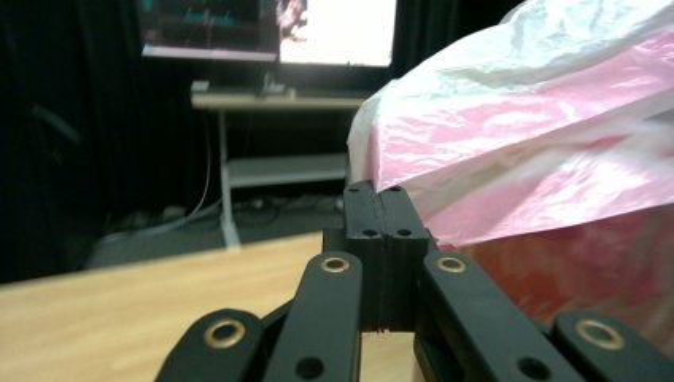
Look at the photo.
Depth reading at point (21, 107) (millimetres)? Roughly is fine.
Roughly 1053mm from the viewpoint.
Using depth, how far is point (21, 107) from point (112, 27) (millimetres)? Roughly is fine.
Around 761mm.
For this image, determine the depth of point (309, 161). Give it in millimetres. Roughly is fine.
Point (309, 161) sits about 1975mm away.
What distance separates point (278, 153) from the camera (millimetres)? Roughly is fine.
About 1982mm.
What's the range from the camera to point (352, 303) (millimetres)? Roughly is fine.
I'd estimate 61mm.
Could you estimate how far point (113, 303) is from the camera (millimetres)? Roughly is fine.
Approximately 398mm.
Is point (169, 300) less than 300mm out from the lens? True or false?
False.
